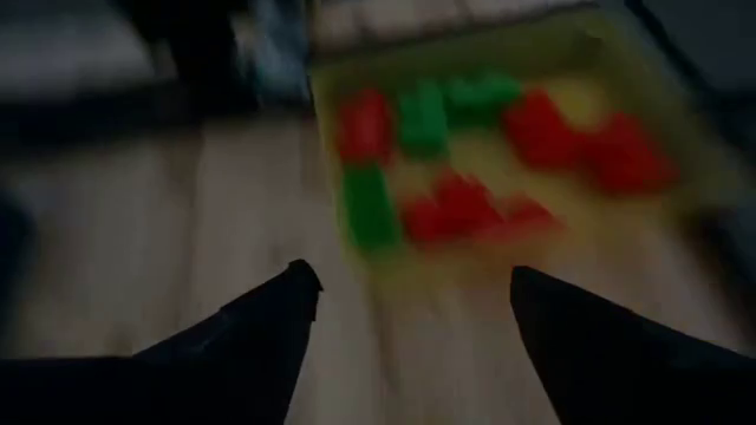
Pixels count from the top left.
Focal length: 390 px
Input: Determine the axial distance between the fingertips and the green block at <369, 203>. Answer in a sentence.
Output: For the fingertips to be even with the green block at <369, 203>, the arm must advance 0.171 m.
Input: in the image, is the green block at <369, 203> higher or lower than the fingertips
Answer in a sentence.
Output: In the image, the green block at <369, 203> appears higher than the fingertips.
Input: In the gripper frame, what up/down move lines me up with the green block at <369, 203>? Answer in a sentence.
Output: The up/down move of the end effector in its own frame that lines it up with the green block at <369, 203> is 0.036 m down.
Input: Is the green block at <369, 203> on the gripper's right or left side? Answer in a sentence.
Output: The lateral correction needed for the green block at <369, 203> is to the left.
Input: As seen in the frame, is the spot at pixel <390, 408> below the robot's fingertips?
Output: Yes.
